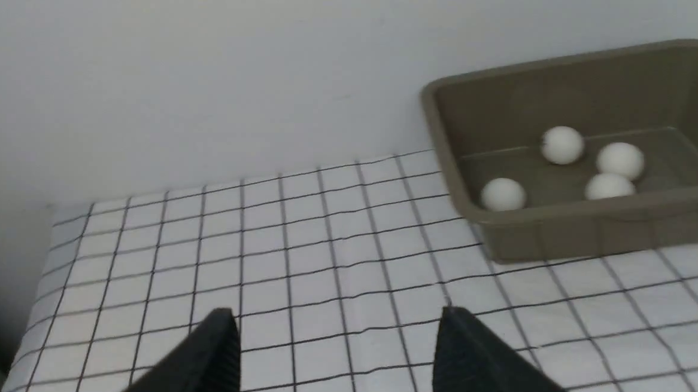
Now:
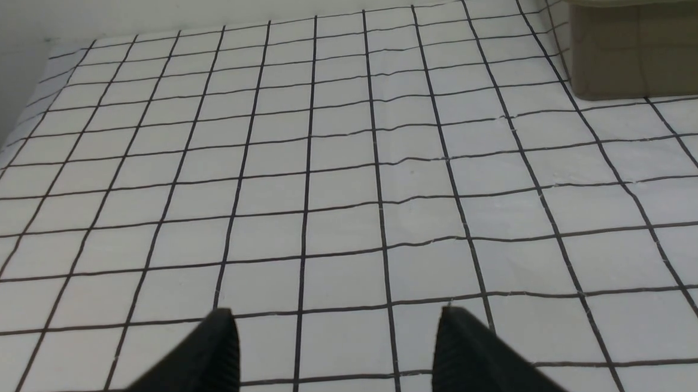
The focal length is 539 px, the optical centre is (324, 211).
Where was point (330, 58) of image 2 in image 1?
[297, 221]
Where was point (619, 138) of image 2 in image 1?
[526, 303]
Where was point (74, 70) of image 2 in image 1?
[80, 241]
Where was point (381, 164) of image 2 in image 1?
[347, 335]
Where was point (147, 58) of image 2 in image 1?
[143, 225]
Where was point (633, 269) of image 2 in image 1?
out of view
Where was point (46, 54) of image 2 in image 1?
[48, 218]
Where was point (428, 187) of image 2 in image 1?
[384, 358]
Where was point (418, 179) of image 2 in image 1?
[376, 350]
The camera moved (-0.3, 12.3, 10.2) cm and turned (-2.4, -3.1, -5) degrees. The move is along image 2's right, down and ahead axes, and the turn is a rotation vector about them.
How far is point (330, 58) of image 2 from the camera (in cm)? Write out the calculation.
Match in image 1: (297, 221)
Lens distortion: small
With the camera's turn undone = (297, 221) rotated by (2.4, 3.1, 5) degrees = (326, 197)
Shift in y = 197 - 58 = 139 px
Pixels from centre = 197 - 211 = -14 px
Depth = (focal length * move down - pixels from centre * move ahead) / shift = (539 * 12.3 - (-14) * 10.2) / 139 = (6629.7 - (-142.8)) / 139 = 6772.5 / 139 = 48.7 cm
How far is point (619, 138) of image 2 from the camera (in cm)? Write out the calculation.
Match in image 1: (526, 303)
Lens distortion: small
With the camera's turn undone = (526, 303) rotated by (2.4, 3.1, 5) degrees = (550, 300)
Shift in y = 300 - 138 = 162 px
Pixels from centre = 300 - 211 = 89 px
Depth = (focal length * move down - pixels from centre * move ahead) / shift = (539 * 12.3 - 89 * 10.2) / 162 = (6629.7 - 907.8) / 162 = 5721.9 / 162 = 35.3 cm
